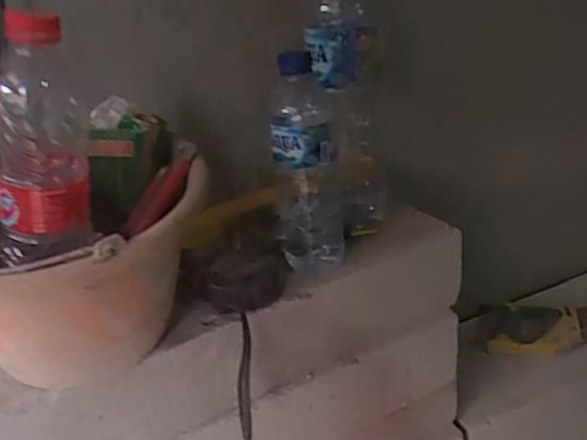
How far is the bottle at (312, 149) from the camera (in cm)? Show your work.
Endpoints: (290, 50), (316, 274)
Real span ≈ 23.3 cm
Apparent span = sqrt((316 - 290)^2 + (274 - 50)^2) = 226 px
Focal length ≈ 590 px
Distance from the camera = focal length * real span / apparent span = 590 * 23.3 / 226 = 60.8 cm
